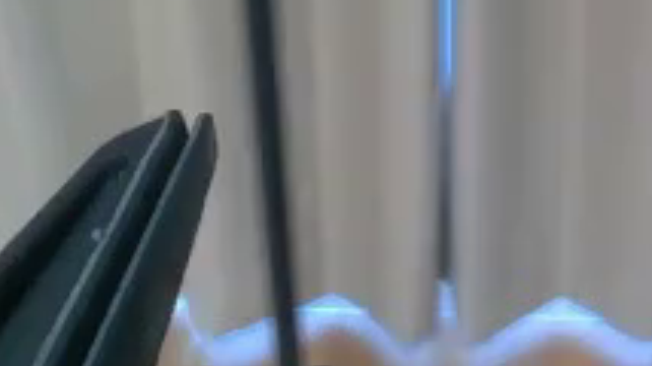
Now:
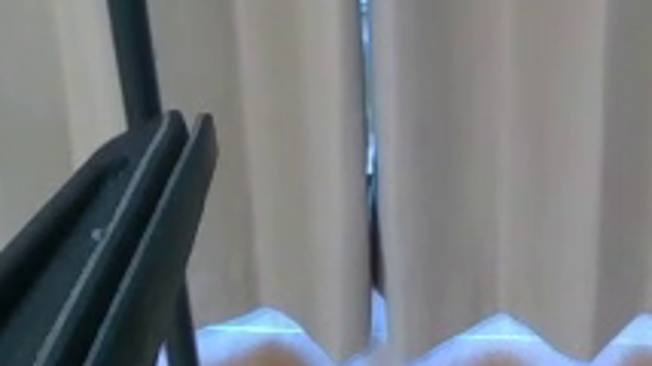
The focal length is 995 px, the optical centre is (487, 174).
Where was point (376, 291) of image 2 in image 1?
[443, 277]
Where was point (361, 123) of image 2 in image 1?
[435, 120]
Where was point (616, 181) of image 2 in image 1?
out of view
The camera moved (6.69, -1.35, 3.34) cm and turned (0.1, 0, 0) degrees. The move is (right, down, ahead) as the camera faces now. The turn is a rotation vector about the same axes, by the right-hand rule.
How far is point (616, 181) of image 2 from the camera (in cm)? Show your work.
Same point in image 1: out of view, so can't triangulate
Depth by eye ≈ 94.3 cm
